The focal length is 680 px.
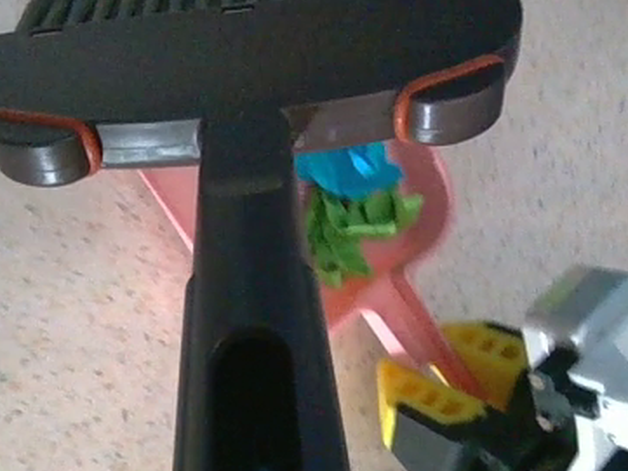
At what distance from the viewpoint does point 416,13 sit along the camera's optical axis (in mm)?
164

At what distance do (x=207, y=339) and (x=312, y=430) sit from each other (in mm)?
21

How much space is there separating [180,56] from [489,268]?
28.3 cm

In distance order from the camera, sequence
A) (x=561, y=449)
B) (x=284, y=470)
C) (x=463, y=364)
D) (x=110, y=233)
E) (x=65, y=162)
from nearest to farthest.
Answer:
1. (x=284, y=470)
2. (x=65, y=162)
3. (x=561, y=449)
4. (x=110, y=233)
5. (x=463, y=364)

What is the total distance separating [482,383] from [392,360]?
4.4 centimetres

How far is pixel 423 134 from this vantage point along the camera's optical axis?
15.4 centimetres

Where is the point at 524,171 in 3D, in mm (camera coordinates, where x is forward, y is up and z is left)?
(418, 38, -126)

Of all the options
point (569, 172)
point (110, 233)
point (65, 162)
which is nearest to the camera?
point (65, 162)

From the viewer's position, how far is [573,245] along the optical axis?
435mm

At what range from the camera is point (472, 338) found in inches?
13.15

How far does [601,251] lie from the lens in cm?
44.7

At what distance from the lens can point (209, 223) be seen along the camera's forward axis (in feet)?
0.379

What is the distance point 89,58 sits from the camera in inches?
6.21

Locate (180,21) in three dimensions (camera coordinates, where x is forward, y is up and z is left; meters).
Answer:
(0.163, 0.051, 0.032)

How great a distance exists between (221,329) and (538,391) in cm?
17.3

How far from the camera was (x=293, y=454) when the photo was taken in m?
0.084

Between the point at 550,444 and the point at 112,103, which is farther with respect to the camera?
the point at 550,444

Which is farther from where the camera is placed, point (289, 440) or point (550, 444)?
point (550, 444)

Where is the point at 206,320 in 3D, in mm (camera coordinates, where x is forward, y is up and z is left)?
(99, -13, 16)

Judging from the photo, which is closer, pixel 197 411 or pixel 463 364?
pixel 197 411

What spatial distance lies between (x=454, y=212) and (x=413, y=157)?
4.4 cm

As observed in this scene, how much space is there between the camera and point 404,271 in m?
0.350

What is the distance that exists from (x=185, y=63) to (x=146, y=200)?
15.6 cm
